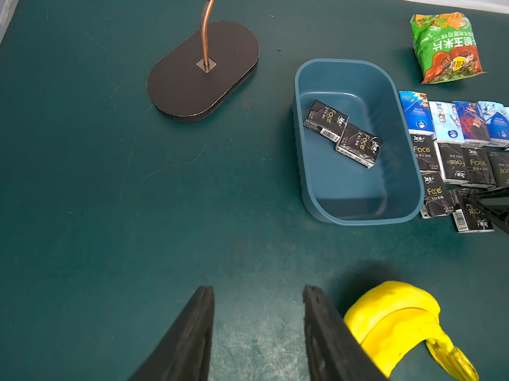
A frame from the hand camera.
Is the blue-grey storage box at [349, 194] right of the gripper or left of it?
Right.
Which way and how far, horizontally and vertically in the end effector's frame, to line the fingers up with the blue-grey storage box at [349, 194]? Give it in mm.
139 millimetres to the right; 99 millimetres down.
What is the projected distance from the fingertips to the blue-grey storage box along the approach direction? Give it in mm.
238 millimetres.
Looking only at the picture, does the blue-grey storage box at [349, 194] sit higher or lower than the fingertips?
Higher.
